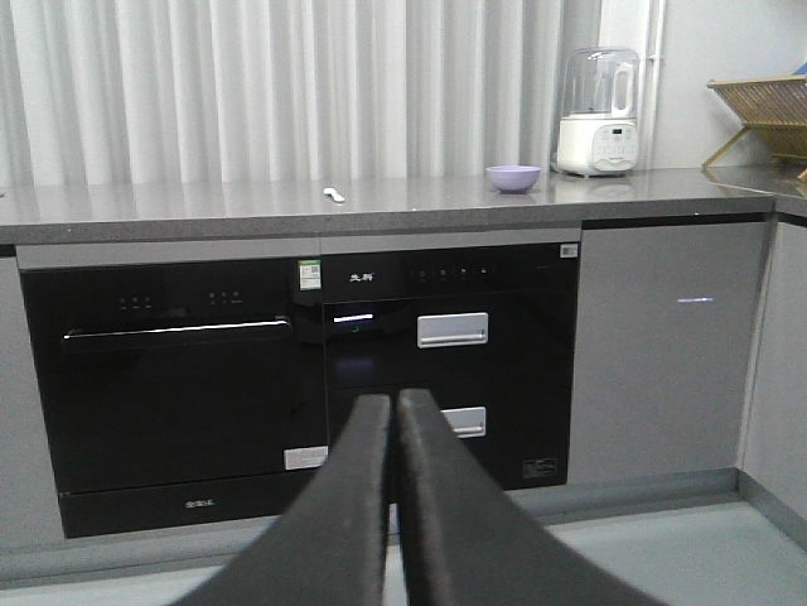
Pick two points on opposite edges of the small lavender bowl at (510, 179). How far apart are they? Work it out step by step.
Real size ≈ 11.0 cm
Opposite edges: (489, 179), (536, 179)
Size in pixels = 536 - 489 = 47 px
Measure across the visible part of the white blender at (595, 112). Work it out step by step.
Real size ≈ 20.7 cm
Opposite edges: (563, 112), (634, 112)
Size in pixels = 634 - 563 = 71 px
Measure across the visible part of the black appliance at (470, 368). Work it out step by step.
Real size ≈ 57.8 cm
Opposite edges: (327, 374), (571, 364)
Size in pixels = √((571 - 327)² + (374 - 364)²) = 244 px
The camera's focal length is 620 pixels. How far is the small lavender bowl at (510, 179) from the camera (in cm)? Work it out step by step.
Distance = focal length × real size / size in pixels = 620 × 11.0 / 47 = 145.1 cm
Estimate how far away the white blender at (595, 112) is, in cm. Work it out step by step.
Distance = focal length × real size / size in pixels = 620 × 20.7 / 71 = 180.8 cm
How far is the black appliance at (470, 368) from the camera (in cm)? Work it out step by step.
Distance = focal length × real size / size in pixels = 620 × 57.8 / 244 = 146.9 cm
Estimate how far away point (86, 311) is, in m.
1.262
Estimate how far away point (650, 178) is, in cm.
175.3
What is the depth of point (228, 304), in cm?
131.2
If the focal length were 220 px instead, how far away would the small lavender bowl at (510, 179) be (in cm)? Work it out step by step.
Distance = focal length × real size / size in pixels = 220 × 11.0 / 47 = 51.5 cm
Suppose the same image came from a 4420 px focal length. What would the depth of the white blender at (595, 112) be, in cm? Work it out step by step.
Distance = focal length × real size / size in pixels = 4420 × 20.7 / 71 = 1288.6 cm
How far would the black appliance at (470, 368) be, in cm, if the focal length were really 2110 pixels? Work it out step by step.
Distance = focal length × real size / size in pixels = 2110 × 57.8 / 244 = 499.8 cm
